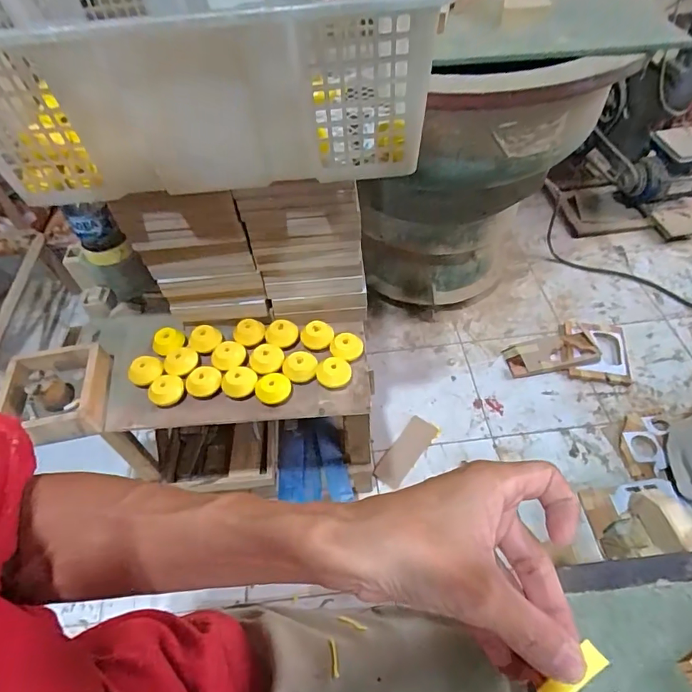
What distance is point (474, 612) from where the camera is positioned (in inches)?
7.14

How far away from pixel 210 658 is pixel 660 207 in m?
1.751

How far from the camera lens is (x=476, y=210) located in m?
1.008

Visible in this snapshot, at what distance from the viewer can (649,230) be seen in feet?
4.948

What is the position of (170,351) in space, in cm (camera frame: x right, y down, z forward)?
(-25.8, 0.8, 66.5)

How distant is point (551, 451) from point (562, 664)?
3.164 ft

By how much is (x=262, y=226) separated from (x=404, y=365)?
771 millimetres

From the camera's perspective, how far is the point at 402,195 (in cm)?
101.7

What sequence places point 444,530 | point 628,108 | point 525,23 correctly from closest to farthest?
point 444,530 → point 525,23 → point 628,108

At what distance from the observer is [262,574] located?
9.14 inches

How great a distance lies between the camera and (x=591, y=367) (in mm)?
1186

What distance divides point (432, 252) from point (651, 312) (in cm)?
69.0

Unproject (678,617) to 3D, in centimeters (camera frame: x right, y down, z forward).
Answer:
(22.0, 17.9, 30.0)

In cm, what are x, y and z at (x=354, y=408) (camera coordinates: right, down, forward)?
(1.1, 8.5, 61.8)

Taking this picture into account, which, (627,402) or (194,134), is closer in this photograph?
(194,134)

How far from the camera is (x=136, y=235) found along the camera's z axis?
1.853 ft

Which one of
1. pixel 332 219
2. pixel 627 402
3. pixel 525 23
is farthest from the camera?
pixel 627 402

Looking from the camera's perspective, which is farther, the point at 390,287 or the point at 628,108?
the point at 628,108

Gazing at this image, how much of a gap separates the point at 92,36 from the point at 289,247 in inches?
11.35

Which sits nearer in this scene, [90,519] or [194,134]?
[90,519]

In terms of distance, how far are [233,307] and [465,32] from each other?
0.654 meters

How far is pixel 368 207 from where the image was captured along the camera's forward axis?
3.602ft

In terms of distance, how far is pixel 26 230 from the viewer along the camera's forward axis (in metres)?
1.363
